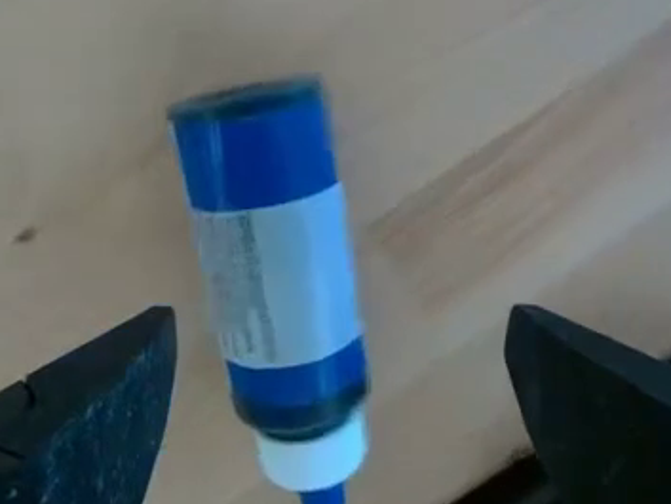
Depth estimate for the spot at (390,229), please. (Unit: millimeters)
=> ~170 millimeters
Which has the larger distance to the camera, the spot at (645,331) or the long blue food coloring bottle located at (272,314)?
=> the spot at (645,331)
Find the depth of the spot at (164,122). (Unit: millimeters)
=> ~147 millimeters
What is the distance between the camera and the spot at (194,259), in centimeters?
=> ~15.8 centimeters
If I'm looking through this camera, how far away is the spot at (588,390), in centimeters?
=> ~8.5 centimeters
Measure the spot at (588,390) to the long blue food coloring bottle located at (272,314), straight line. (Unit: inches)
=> ~2.6 inches
